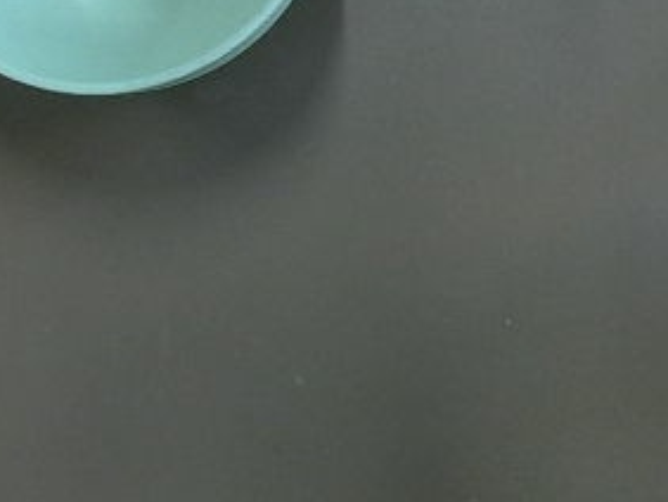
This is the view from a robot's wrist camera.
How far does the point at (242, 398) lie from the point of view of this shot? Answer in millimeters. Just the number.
371
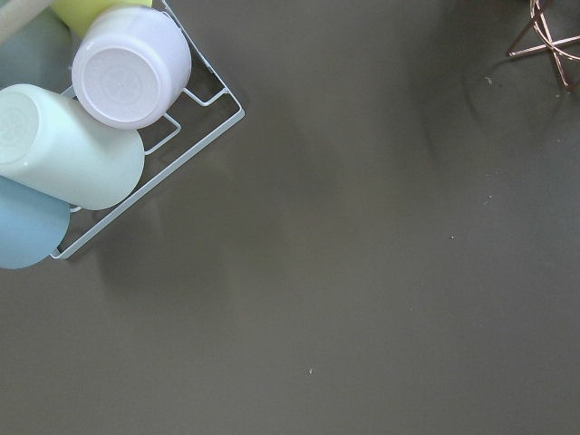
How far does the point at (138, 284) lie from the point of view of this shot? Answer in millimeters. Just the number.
399
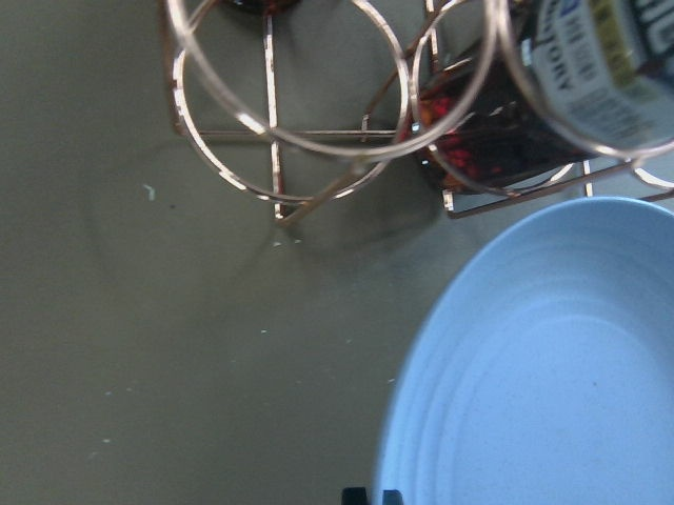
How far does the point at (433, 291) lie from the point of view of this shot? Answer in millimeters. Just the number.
257
